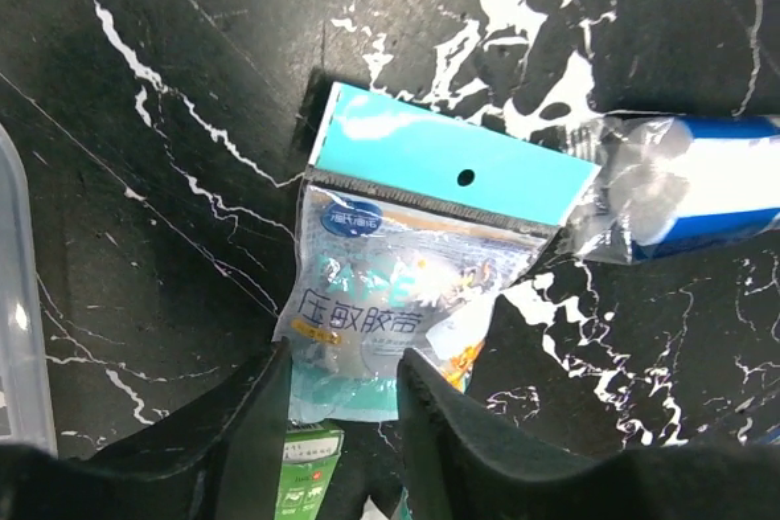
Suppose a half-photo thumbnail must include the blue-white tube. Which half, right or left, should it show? right
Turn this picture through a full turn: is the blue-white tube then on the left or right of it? right
